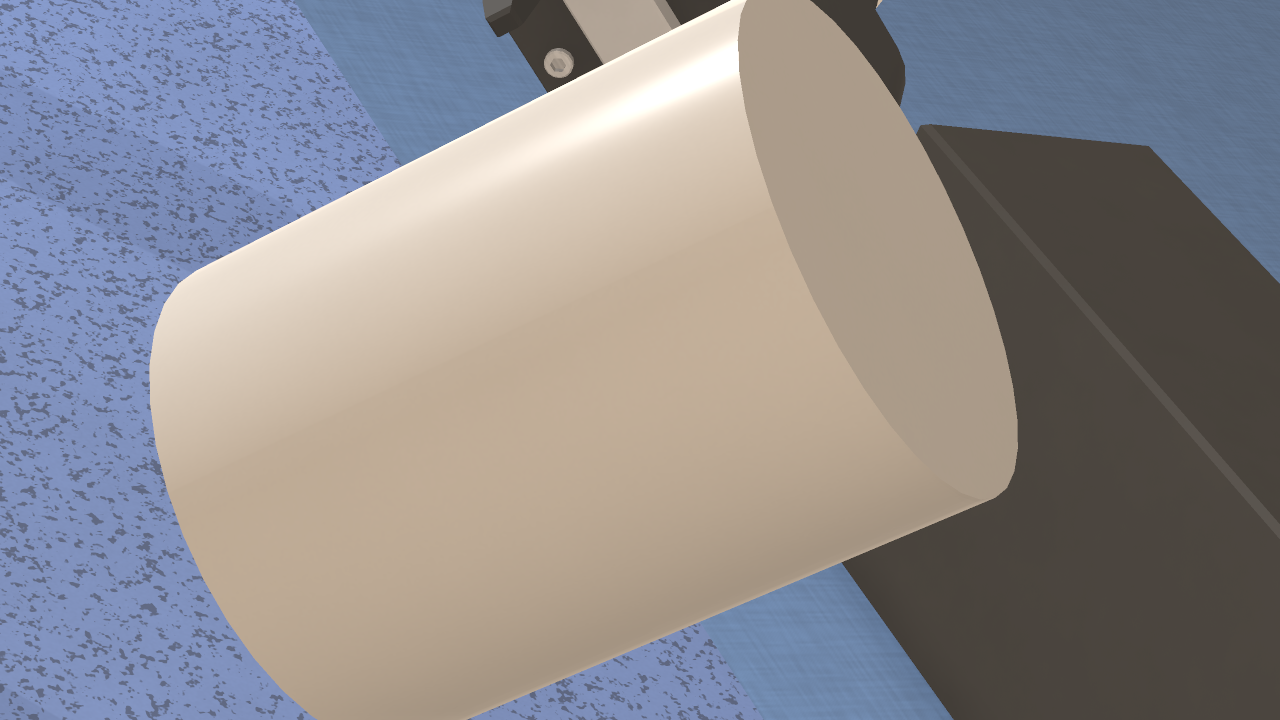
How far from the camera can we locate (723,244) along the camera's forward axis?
0.40 metres

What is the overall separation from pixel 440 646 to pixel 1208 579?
4.712ft

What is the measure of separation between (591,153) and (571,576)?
0.06 m

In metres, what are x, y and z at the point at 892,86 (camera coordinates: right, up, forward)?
(0.045, 0.049, 0.562)

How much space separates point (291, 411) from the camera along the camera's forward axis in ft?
1.38

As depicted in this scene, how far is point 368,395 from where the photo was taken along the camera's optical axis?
0.42 meters

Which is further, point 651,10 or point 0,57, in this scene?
point 0,57

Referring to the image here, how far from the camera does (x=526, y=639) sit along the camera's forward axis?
0.43 m

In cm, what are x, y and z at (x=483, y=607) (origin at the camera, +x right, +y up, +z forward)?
(-2.1, -3.3, 42.2)

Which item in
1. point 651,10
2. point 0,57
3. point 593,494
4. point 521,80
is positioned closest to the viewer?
point 593,494

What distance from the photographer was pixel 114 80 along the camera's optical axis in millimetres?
685

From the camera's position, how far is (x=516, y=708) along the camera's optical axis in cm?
55.2

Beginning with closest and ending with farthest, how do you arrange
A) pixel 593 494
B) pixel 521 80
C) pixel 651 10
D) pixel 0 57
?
1. pixel 593 494
2. pixel 651 10
3. pixel 0 57
4. pixel 521 80

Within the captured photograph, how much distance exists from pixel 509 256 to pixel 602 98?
0.083ft

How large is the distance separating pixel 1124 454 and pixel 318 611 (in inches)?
58.79

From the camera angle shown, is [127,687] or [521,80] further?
[521,80]

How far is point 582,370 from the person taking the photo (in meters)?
0.40

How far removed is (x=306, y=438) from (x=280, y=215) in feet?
0.82

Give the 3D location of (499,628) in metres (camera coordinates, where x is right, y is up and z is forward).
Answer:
(-0.019, -0.036, 0.425)

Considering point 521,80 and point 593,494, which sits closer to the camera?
point 593,494

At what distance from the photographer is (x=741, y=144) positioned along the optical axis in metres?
0.40

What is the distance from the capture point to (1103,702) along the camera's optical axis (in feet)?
6.19

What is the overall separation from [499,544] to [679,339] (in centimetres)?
4.0
